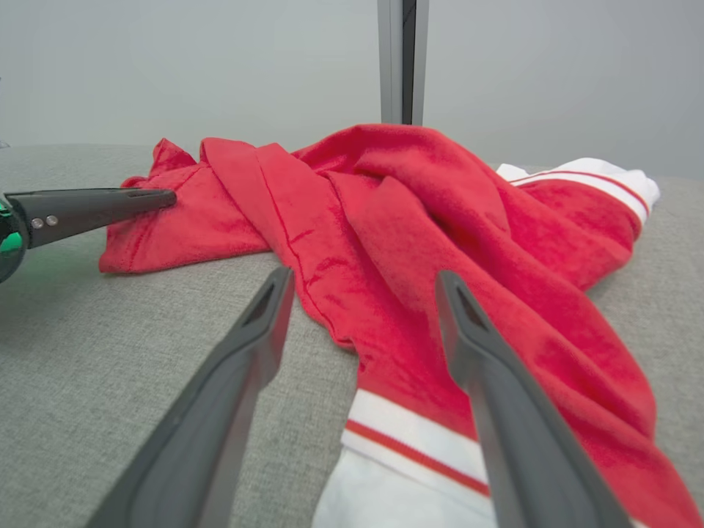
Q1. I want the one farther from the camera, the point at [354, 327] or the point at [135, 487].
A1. The point at [354, 327].

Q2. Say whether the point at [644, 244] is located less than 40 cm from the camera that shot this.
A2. Yep.

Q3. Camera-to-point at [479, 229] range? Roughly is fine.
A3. 14 cm.

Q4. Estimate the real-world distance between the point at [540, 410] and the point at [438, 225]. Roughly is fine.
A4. 11 cm.

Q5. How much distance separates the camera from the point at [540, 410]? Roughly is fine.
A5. 6 cm.

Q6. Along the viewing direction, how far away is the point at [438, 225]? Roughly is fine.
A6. 16 cm.

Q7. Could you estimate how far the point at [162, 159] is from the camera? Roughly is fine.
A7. 28 cm.

